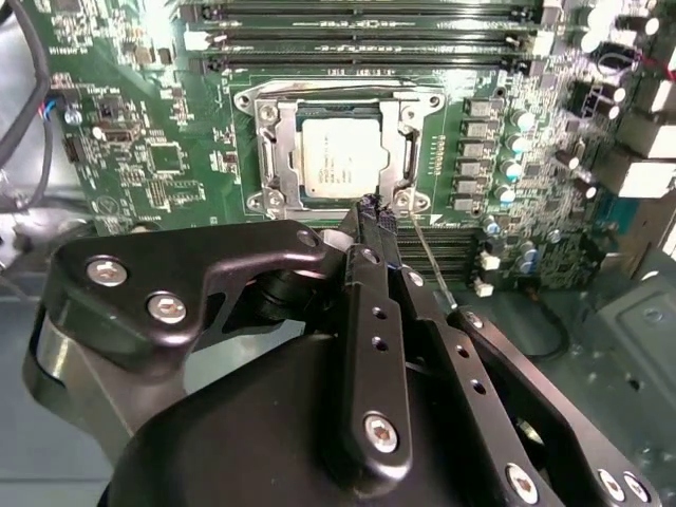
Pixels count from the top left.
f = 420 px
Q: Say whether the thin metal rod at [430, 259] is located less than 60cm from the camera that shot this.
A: yes
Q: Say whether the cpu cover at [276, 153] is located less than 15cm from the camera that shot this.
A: no
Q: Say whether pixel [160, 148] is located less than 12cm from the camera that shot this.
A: no
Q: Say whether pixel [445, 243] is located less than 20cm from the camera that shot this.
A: no
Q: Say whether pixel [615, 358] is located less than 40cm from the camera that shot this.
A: yes
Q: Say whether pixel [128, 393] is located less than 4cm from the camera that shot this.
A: no
